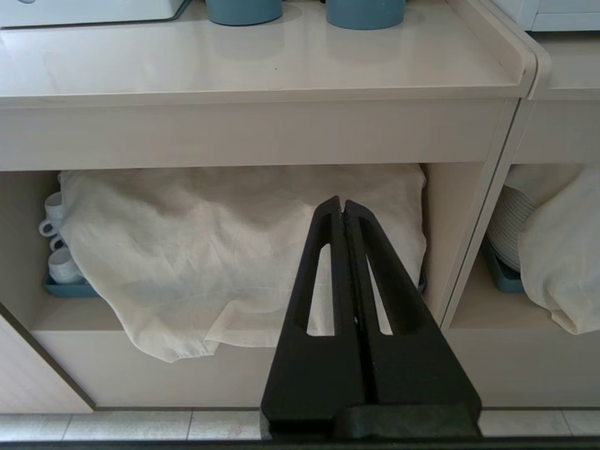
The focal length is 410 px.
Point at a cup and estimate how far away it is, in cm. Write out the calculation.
Pixel: (64, 269)
Edge pixels: (54, 251), (71, 283)
Span in pixels = √((71 - 54)² + (283 - 251)²) = 36 px
Actual span ≈ 7.6 cm
Depth = focal length × actual span / span in pixels = 410 × 7.6 / 36 = 86.6 cm
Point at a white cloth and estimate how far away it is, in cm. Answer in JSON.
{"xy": [185, 236], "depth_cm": 76.7}
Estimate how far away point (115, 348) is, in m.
0.852
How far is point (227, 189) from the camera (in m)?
0.770
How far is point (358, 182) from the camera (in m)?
0.785
